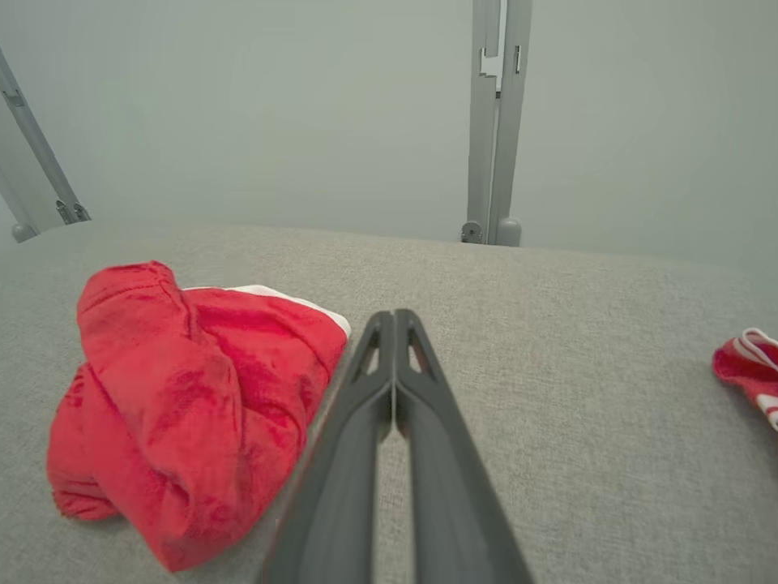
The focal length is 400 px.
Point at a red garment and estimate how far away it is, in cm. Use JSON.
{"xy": [194, 396], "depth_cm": 17.8}
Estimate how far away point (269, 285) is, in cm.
35.0
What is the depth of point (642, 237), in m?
0.628
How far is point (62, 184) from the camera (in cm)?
97.0
